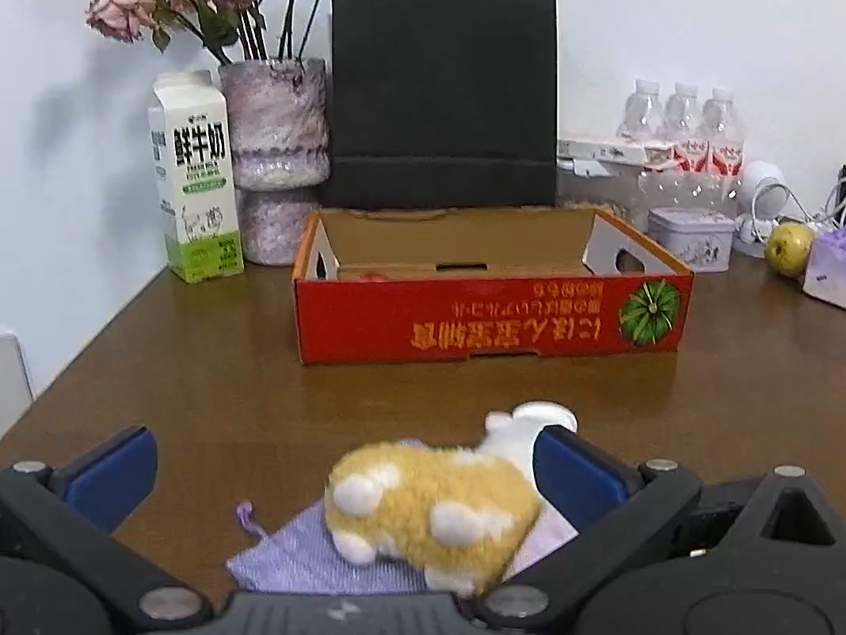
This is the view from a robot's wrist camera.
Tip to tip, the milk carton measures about 9.3 in.
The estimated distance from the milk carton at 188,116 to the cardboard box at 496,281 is 14.8 in.
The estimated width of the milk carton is 3.3 in.
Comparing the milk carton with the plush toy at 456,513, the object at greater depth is the milk carton.
